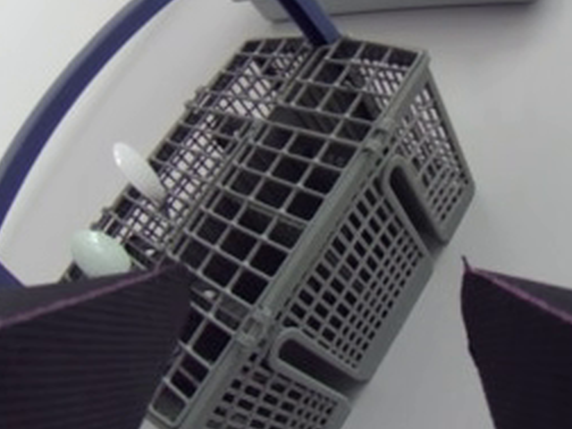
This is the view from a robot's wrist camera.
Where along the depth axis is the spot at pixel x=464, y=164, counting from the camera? roughly 30.4 centimeters
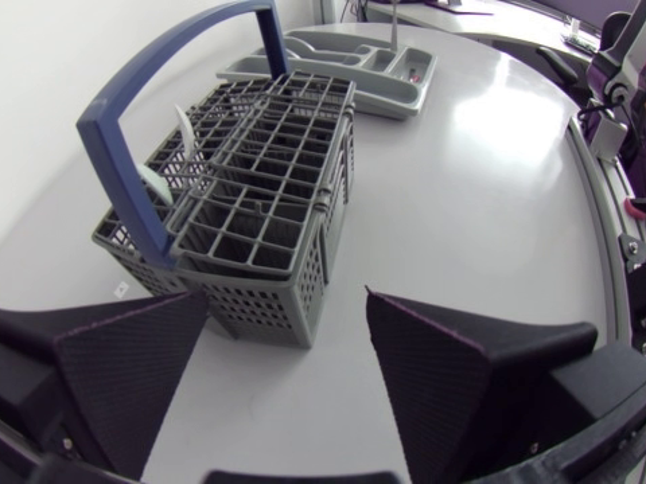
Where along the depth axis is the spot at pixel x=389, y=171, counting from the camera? roughly 35.5 centimeters
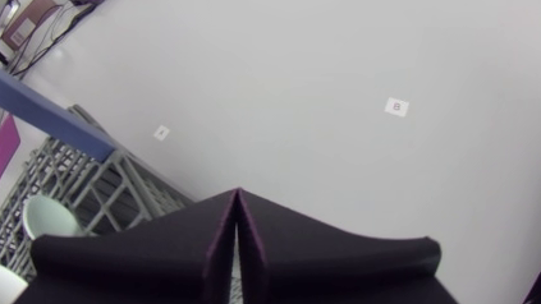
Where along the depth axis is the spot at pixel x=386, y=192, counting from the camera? roughly 19.5 centimeters
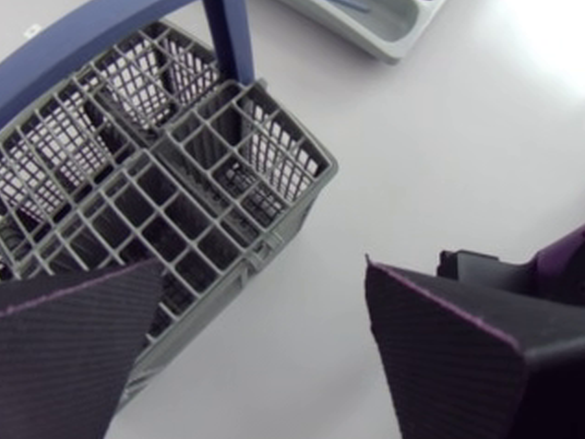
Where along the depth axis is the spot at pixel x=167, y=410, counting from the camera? roughly 27.0 centimeters
